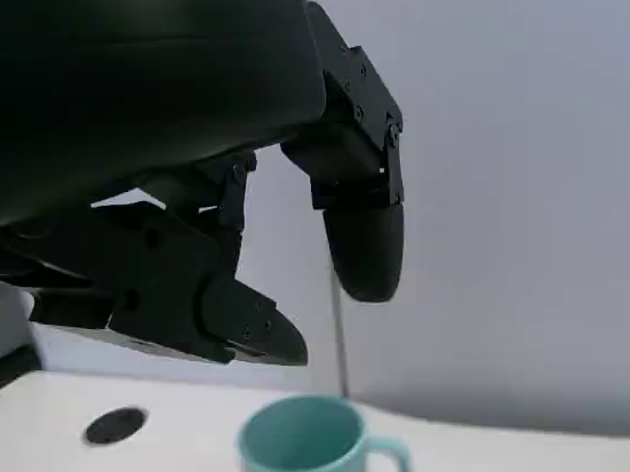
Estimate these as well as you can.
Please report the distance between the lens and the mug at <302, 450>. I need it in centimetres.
~28.7 cm

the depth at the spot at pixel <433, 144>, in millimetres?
~359 mm

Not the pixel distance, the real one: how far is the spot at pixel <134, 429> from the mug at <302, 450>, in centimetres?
~23.2 cm

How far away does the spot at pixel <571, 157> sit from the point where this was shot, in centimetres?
~33.2 cm

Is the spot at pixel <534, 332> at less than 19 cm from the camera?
No

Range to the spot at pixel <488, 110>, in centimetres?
~33.9 cm

